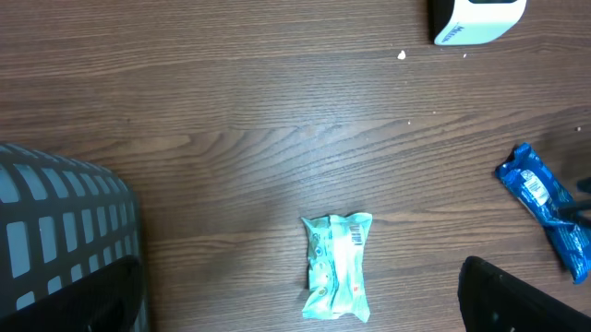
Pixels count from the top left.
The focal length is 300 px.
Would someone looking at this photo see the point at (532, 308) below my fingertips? Yes.
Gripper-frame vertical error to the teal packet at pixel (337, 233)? It's 15.4 cm down.
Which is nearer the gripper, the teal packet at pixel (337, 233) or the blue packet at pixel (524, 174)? The answer is the teal packet.
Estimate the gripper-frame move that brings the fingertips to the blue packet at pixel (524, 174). It's 29.7 cm right, 10.8 cm down and 27.5 cm forward.
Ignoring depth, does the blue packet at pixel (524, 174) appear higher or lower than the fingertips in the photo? In the photo, the blue packet at pixel (524, 174) appears higher than the fingertips.
